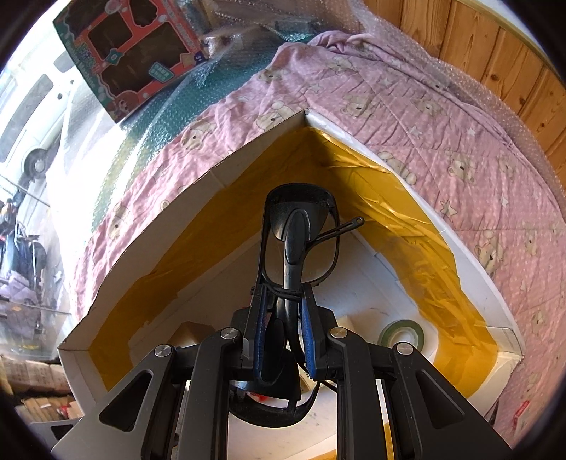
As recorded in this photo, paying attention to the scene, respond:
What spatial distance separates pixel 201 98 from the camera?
12.98 inches

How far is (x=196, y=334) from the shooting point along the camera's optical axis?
7.78 inches

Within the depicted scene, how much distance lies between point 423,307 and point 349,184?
0.13 metres

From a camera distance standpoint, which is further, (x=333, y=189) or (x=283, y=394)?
(x=333, y=189)

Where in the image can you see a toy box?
(131, 50)

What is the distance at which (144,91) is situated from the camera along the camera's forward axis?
36.1 cm

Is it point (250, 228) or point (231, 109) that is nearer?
point (250, 228)

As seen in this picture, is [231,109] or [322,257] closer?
[322,257]

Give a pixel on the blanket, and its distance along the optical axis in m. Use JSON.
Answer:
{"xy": [407, 117], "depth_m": 0.250}

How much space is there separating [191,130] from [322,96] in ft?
0.70

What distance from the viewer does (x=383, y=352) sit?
0.221ft

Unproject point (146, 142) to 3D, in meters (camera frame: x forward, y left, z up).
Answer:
(0.322, 0.247, 0.171)

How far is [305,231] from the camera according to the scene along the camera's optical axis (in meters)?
0.12

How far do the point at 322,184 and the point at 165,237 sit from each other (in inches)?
5.23

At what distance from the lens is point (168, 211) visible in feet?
0.39

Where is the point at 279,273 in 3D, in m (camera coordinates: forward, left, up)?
(0.208, 0.001, -0.037)

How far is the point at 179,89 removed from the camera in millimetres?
342

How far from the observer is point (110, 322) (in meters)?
0.14

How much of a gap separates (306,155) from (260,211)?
60 millimetres
